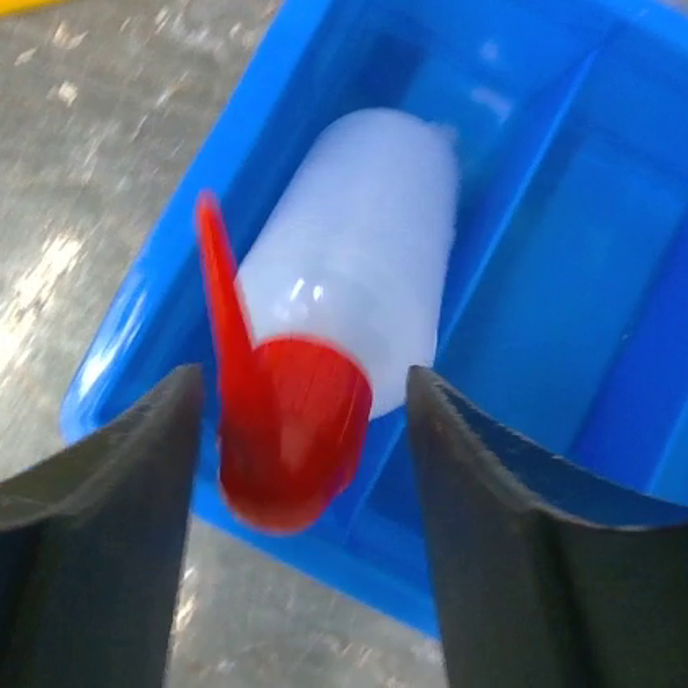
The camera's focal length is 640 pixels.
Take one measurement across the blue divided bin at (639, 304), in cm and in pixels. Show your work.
Physical size ≈ 19.4 cm
Edges: (359, 597), (686, 16)
Size in pixels = sqrt((686 - 359)^2 + (597 - 16)^2) = 667 px
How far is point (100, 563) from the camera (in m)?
0.078
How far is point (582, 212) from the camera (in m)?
0.266
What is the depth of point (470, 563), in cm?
9.3
